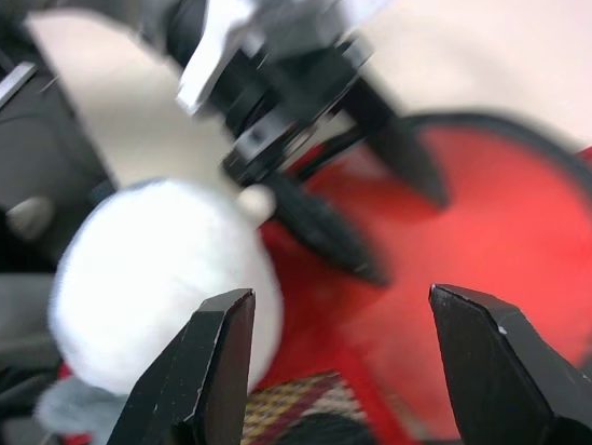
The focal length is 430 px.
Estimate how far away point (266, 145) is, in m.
0.171
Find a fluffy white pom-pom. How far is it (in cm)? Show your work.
Position in the image: (165, 245)
Edges: (54, 290), (276, 282)
Apparent size = √((276 − 54)² + (290 − 282)²) = 222 px
Actual size ≈ 7.2 cm
Depth = focal length × actual size ÷ apparent size = 430 × 7.2 ÷ 222 = 13.9 cm
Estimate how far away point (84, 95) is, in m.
0.290
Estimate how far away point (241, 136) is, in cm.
17.2
